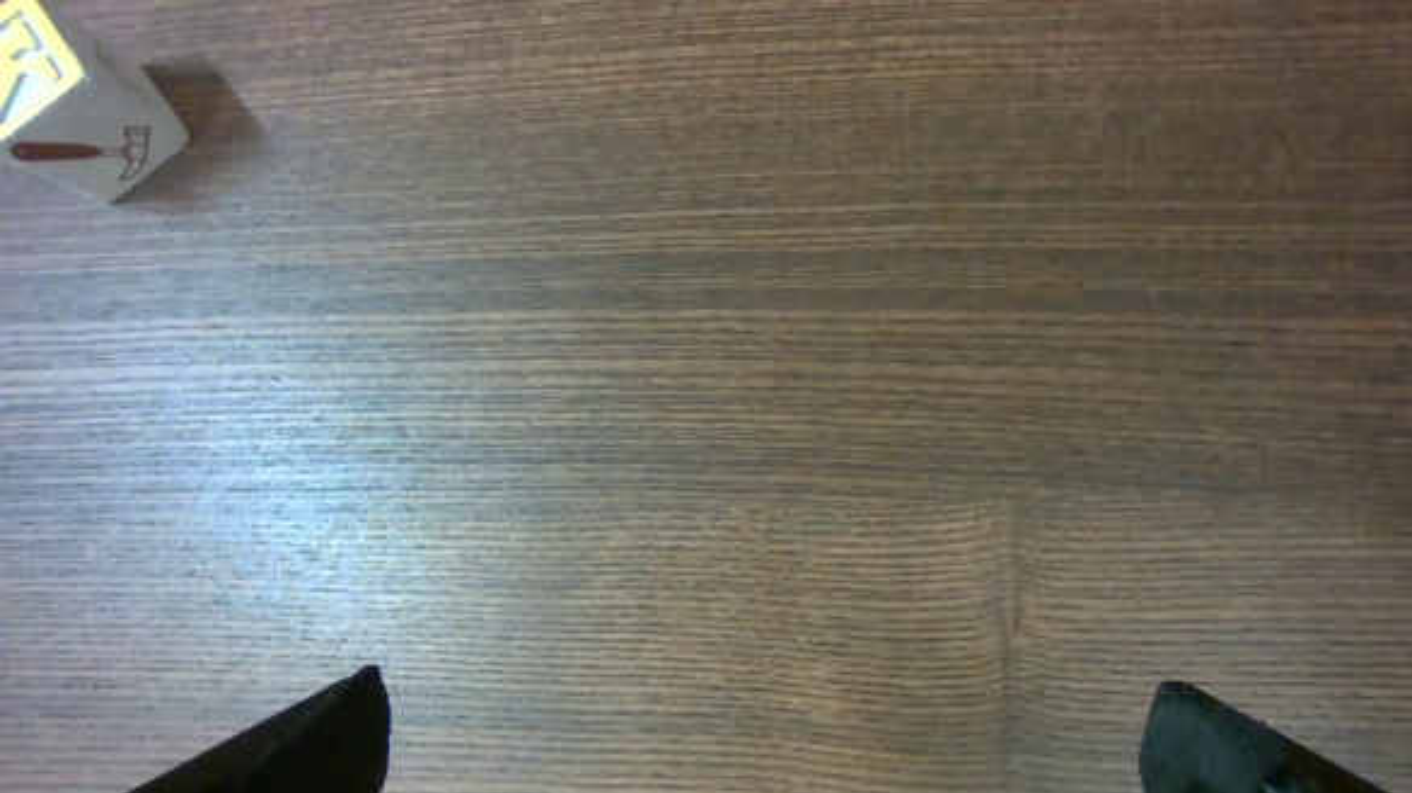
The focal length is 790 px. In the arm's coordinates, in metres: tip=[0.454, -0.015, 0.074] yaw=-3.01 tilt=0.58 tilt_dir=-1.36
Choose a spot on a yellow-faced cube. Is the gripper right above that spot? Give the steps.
Yellow-faced cube: pixel (93, 131)
Where the gripper would land: (786, 640)
Error right in the picture ≈ -0.169 m
Error up in the picture ≈ 0.121 m
Picture right, in the arm's axes = (cos(yaw), sin(yaw)) = (cos(-3.01), sin(-3.01)) = (-0.991, -0.131)
Picture up, in the arm's axes = (-sin(yaw), cos(yaw)) = (0.131, -0.991)
Move = error right × picture right + error up × picture up = -0.169 × (-0.991, -0.131) + 0.121 × (0.131, -0.991) = (0.183, -0.098) m
Goal = tip + move = (0.454, -0.015) + (0.183, -0.098) = (0.637, -0.113) m
Length of the move = √(0.183² + (-0.098)²) = 0.208 m
Lined up (within 0.02 m)? 0.208 ≥ 0.02, so no
